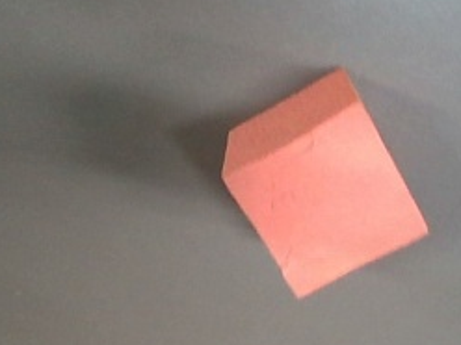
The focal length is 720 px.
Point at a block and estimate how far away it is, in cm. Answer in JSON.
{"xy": [322, 184], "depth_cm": 27.5}
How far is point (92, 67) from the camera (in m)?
0.321
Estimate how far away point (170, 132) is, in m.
0.330
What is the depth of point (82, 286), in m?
0.360
